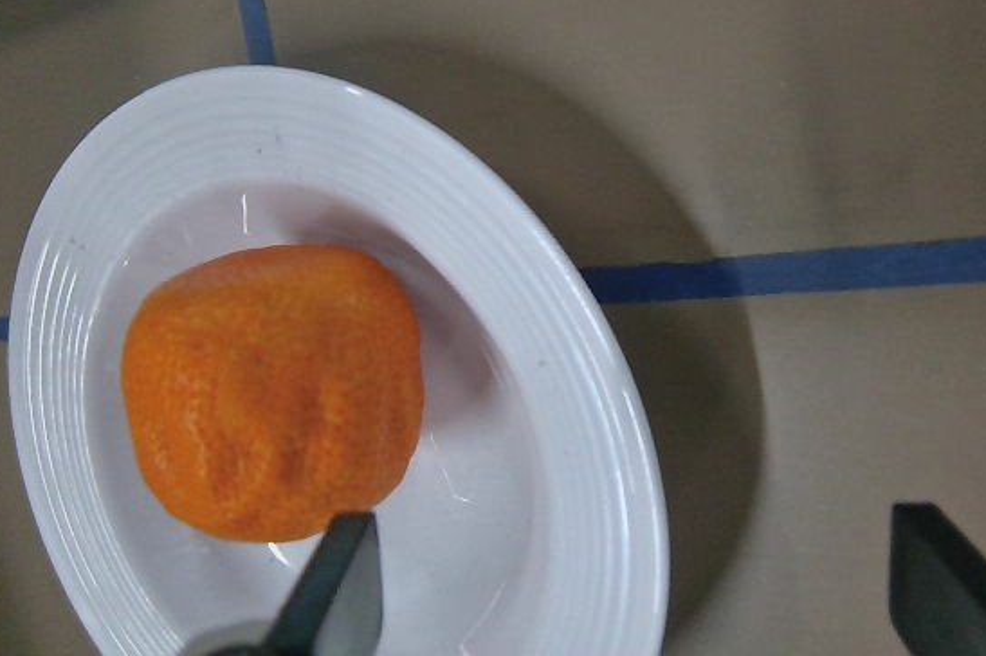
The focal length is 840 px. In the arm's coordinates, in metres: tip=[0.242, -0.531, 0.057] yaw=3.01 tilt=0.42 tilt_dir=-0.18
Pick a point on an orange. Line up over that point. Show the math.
Orange: pixel (273, 386)
Spot straight below the gripper: (707, 430)
Gap right in the picture ~ -0.081 m
Gap up in the picture ~ 0.020 m
Picture right, in the arm's axes = (cos(yaw), sin(yaw)) = (cos(3.01), sin(3.01)) = (-0.991, 0.131)
Picture up, in the arm's axes = (-sin(yaw), cos(yaw)) = (-0.131, -0.991)
Move = gap right * picture right + gap up * picture up = -0.081 * (-0.991, 0.131) + 0.020 * (-0.131, -0.991) = (0.078, -0.030) m
Target = tip + move = (0.242, -0.531) + (0.078, -0.030) = (0.320, -0.561) m
Distance to move = sqrt(0.078**2 + (-0.030)**2) = 0.084 m
Lined up before moving (within 0.02 m)? 0.084 >= 0.02, so no
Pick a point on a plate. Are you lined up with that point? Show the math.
Plate: pixel (525, 539)
Spot straight below the gripper: (707, 430)
Gap right in the picture ~ -0.047 m
Gap up in the picture ~ -0.032 m
Picture right, in the arm's axes = (cos(yaw), sin(yaw)) = (cos(3.01), sin(3.01)) = (-0.991, 0.131)
Picture up, in the arm's axes = (-sin(yaw), cos(yaw)) = (-0.131, -0.991)
Move = gap right * picture right + gap up * picture up = -0.047 * (-0.991, 0.131) + (-0.032) * (-0.131, -0.991) = (0.051, 0.026) m
Target = tip + move = (0.242, -0.531) + (0.051, 0.026) = (0.293, -0.505) m
Distance to move = sqrt(0.051**2 + 0.026**2) = 0.057 m
Lined up (within 0.02 m)? 0.057 >= 0.02, so no
